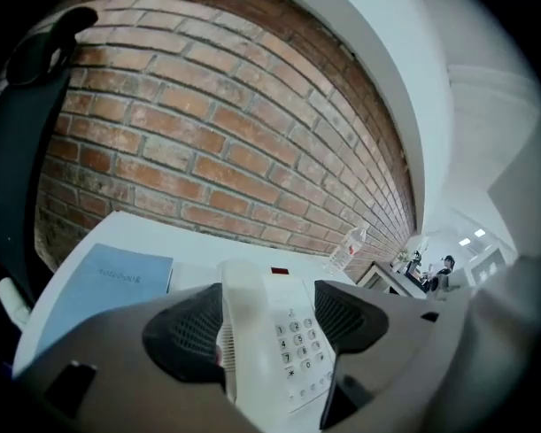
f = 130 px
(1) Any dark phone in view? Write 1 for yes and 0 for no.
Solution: 0
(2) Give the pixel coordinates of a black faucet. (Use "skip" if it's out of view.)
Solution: skip
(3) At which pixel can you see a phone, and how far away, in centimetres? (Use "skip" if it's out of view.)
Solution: [288, 342], 14 cm
